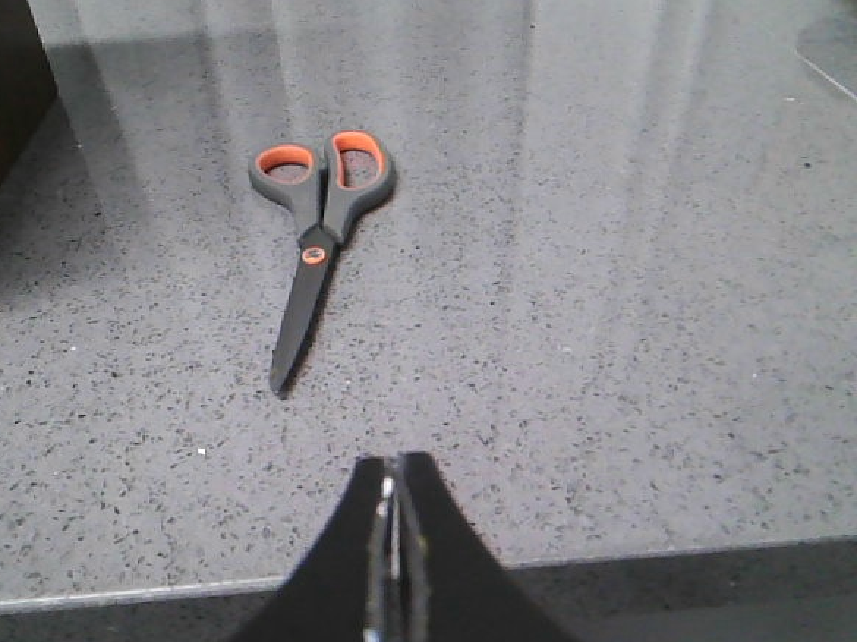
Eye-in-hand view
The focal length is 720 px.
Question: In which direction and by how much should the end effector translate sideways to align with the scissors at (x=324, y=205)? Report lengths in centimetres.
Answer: Close to 3.2 cm to the left.

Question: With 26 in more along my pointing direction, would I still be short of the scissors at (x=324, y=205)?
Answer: nope

